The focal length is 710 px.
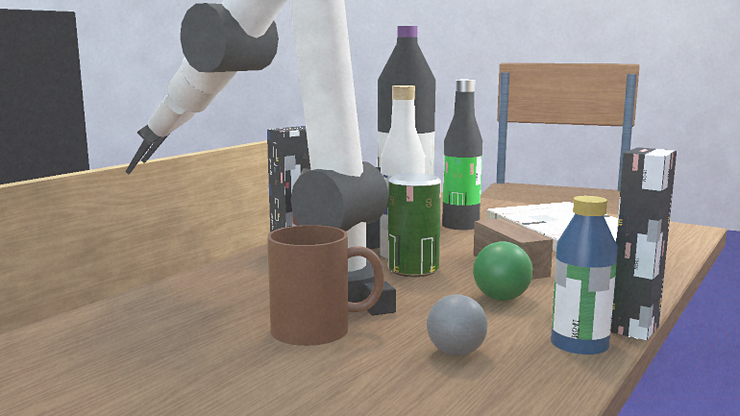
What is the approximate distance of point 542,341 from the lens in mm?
701

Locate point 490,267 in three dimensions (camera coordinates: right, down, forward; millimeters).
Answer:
(133, 66, 784)

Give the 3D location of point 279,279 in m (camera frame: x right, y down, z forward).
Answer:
(-0.088, 0.069, 0.684)

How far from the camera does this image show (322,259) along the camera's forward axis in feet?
2.212

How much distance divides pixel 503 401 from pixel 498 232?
1.190 feet

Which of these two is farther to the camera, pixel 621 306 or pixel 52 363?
pixel 621 306

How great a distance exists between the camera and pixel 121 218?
109.8cm

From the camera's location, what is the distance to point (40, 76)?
7.888 feet

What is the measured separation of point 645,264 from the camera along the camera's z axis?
0.690 m

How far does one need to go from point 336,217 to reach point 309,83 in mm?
148

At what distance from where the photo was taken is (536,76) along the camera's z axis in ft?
7.392

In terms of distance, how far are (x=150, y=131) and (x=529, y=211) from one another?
1.987 feet

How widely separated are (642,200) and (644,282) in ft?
0.268

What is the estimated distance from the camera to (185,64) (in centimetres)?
85.1

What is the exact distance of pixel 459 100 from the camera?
1093 millimetres

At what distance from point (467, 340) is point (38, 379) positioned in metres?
0.380

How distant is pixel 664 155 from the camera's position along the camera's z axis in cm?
66.6

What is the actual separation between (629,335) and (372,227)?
402 millimetres

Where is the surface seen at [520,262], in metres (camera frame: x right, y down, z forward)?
(0.165, 0.060, 0.783)
